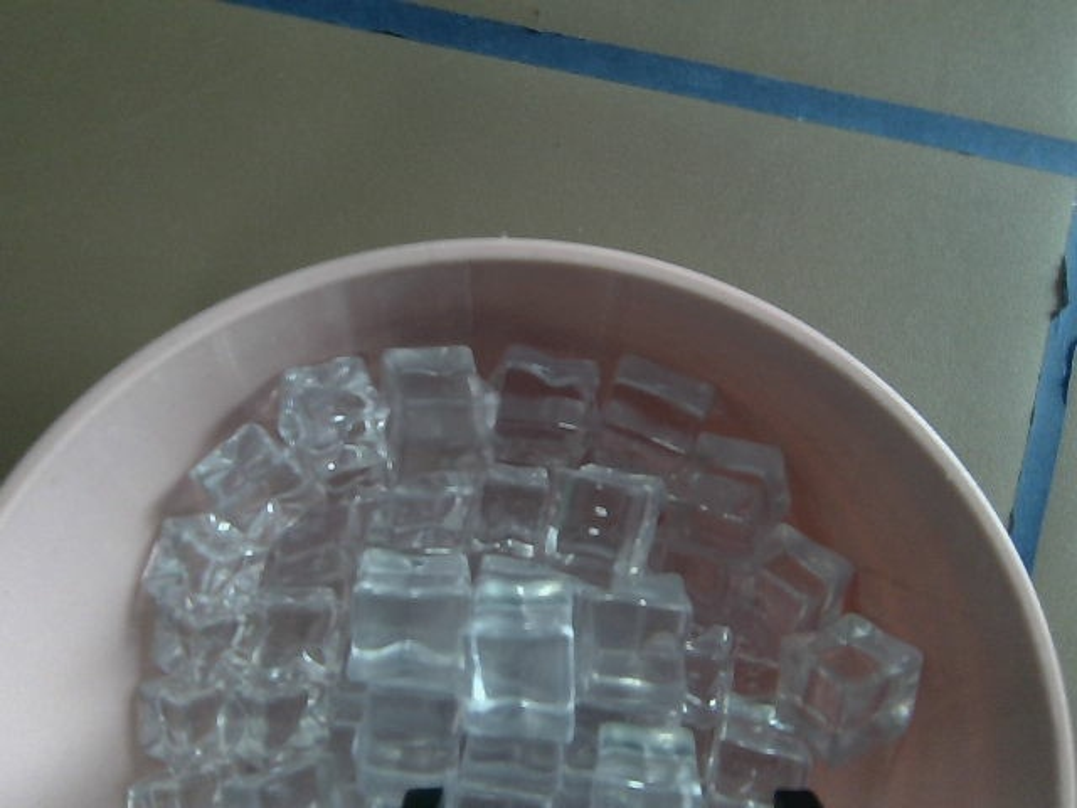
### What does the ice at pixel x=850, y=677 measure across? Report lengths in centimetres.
roughly 3.4 centimeters

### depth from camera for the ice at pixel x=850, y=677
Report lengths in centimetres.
Approximately 17.0 centimeters.

